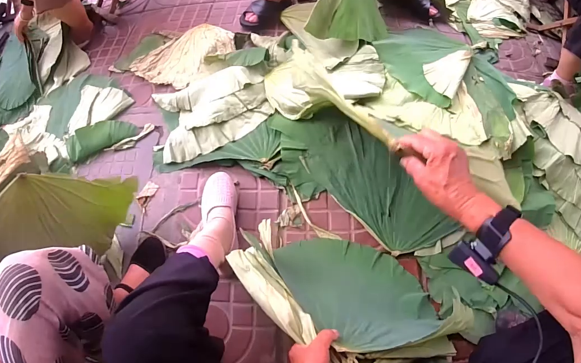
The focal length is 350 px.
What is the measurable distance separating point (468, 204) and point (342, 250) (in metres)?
0.400

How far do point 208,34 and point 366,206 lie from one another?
69.3cm

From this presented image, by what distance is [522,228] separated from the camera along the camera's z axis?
0.309 metres

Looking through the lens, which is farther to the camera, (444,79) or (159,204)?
(159,204)

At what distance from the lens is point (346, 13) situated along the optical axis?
762 millimetres

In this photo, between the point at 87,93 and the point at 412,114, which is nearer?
the point at 412,114

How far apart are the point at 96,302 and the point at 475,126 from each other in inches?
31.04

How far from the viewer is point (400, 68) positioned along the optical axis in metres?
0.761

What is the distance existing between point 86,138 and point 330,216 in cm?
70.2

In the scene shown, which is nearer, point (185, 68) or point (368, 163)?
point (368, 163)

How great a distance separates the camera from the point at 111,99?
0.903 m

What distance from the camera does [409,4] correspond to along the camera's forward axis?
1.082m

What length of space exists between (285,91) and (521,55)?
0.885 meters

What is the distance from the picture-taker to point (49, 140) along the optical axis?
861 mm

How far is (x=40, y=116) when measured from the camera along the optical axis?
90.5 centimetres

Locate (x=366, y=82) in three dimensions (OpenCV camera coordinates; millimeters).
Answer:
(169, -225, 743)

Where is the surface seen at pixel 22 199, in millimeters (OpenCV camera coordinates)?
(-476, 27, 467)

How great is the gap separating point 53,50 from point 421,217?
1281mm

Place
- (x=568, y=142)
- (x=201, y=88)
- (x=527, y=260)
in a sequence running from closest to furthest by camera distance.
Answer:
(x=527, y=260) → (x=568, y=142) → (x=201, y=88)

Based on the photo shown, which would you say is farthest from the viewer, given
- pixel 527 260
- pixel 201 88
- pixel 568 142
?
pixel 201 88

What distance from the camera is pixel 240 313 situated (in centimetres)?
67.5

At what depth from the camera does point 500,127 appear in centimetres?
65.1

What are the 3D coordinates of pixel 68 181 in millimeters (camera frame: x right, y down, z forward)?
(-435, -2, 569)
